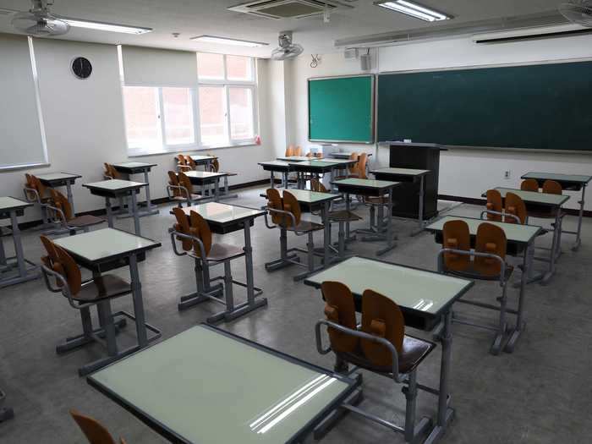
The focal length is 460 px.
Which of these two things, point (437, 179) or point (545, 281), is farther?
point (437, 179)

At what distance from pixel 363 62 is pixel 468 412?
7391 millimetres

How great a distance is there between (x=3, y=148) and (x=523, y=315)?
23.0 ft

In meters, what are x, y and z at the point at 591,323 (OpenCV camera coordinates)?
(2.25, 0.77, 3.53)

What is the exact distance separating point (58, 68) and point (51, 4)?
10.5 ft

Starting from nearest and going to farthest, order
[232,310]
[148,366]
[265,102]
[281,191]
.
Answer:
[148,366] < [232,310] < [281,191] < [265,102]

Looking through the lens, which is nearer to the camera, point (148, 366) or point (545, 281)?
point (148, 366)

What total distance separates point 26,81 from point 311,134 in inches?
212

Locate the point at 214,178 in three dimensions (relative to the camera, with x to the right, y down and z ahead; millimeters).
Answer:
(-1264, -668, 7180)

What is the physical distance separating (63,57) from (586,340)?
7619 millimetres

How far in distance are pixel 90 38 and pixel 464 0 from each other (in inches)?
209

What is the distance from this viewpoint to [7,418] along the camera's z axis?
2.57 m

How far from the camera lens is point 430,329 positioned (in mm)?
2029

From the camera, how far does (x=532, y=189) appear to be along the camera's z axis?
16.7 feet

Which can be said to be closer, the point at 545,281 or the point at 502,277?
the point at 502,277

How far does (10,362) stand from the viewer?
3191 mm

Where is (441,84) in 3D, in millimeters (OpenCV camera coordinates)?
(2481, -2345, 7883)

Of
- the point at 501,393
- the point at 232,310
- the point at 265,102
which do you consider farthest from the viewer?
the point at 265,102

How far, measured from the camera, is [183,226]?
12.1 ft

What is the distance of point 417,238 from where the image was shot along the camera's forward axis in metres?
5.93

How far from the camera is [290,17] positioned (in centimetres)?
518

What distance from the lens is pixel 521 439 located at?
231 centimetres

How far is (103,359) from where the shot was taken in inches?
124
